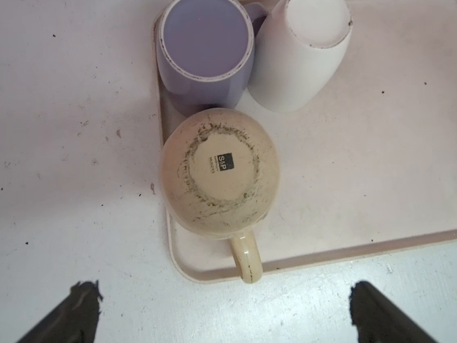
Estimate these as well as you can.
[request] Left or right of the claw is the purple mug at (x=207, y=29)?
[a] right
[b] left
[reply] b
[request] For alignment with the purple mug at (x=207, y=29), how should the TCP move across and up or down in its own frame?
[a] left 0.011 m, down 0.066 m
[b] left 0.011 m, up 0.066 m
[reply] b
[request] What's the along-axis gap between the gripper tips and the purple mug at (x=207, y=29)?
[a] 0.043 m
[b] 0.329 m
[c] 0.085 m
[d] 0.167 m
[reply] d
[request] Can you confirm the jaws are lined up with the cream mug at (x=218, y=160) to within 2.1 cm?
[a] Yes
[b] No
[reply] a
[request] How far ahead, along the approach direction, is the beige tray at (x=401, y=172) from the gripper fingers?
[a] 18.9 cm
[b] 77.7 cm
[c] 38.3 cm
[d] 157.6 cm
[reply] a
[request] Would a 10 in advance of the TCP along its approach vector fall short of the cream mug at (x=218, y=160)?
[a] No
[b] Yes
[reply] a
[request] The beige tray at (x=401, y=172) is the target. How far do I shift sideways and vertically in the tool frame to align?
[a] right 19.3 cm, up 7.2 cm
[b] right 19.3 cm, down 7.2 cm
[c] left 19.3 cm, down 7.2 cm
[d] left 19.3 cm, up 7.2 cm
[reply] b
